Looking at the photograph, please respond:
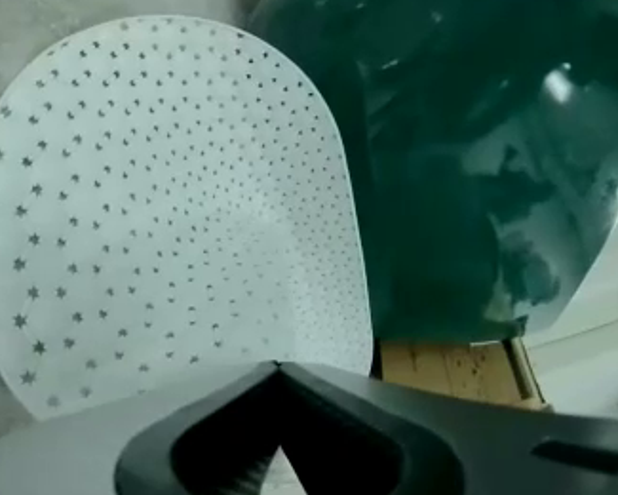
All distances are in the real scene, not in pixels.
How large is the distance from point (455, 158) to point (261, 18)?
362 millimetres

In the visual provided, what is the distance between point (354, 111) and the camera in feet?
1.165

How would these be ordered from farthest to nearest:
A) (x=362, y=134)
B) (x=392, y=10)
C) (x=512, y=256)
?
(x=512, y=256), (x=362, y=134), (x=392, y=10)

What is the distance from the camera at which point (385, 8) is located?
0.907 feet

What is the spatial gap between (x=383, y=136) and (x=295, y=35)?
7.39 inches

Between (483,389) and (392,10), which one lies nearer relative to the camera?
(392,10)

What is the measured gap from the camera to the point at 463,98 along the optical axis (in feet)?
1.029

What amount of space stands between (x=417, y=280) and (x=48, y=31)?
62.5 centimetres

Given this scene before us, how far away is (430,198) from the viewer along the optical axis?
16.68 inches

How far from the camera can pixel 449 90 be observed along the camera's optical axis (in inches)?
12.23

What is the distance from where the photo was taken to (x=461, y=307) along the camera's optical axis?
2.024 feet

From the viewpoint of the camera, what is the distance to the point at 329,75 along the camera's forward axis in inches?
13.26

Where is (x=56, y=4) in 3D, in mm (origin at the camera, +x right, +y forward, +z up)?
(-167, 108, 159)

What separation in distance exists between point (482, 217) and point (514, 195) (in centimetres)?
6.2

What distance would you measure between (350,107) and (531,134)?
251 mm

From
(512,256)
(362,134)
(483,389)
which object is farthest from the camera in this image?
(483,389)

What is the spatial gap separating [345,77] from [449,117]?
0.476ft

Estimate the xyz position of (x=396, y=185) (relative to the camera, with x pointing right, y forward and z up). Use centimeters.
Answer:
(13.1, 41.5, 9.0)

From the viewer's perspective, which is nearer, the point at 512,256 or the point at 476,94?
the point at 476,94

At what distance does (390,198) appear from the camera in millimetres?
433

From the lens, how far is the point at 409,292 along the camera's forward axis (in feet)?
1.947

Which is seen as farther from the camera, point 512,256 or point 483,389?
point 483,389

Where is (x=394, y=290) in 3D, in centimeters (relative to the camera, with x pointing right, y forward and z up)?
(17.8, 59.6, -9.0)
